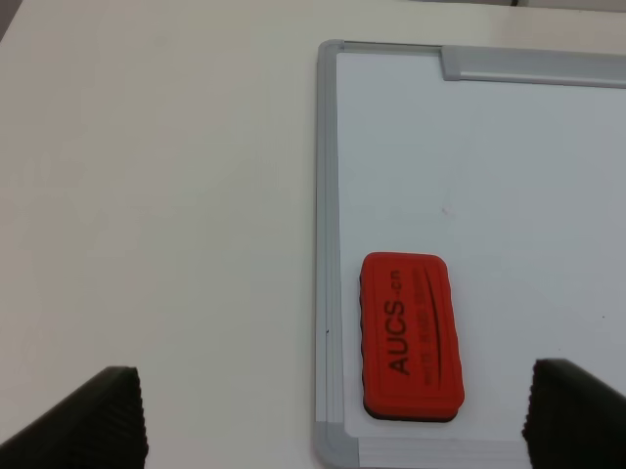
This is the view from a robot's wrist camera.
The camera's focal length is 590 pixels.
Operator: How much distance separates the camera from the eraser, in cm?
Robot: 37.0 centimeters
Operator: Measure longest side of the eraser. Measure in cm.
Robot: 11.2 centimeters
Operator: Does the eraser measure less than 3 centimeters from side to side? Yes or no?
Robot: No
